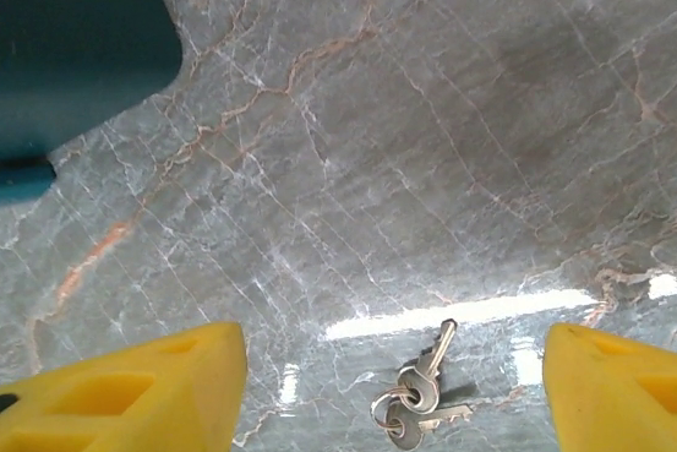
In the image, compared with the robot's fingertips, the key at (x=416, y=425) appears lower.
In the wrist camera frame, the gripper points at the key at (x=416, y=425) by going down.
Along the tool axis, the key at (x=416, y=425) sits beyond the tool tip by 26 mm.
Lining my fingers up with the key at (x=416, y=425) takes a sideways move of 7 mm to the right.
